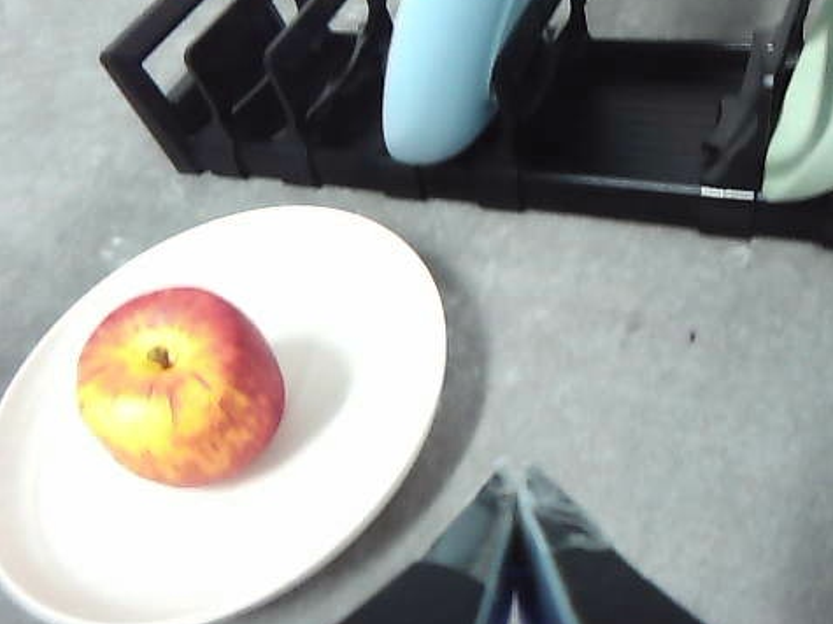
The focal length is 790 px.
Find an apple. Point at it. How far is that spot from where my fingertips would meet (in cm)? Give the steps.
Where the fingertips would meet: pixel (516, 488), depth ≈ 13.4 cm
Apple: pixel (179, 384), depth ≈ 27.5 cm
Ahead = object depth - fingertip depth = 27.5 - 13.4 = 14.1 cm
Right of the fingertips ≈ -11.7 cm
Down from the fingertips ≈ -0.9 cm
Distance = √(ahead² + right² + down²) = √(14.1² + (-11.7)² + (-0.9)²) = 18.3 cm
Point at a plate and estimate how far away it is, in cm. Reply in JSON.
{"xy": [346, 302], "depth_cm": 36.1}
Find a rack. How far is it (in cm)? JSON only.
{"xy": [646, 144], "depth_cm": 38.5}
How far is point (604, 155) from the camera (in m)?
0.386
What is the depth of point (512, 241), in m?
0.373
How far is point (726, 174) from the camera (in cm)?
33.2
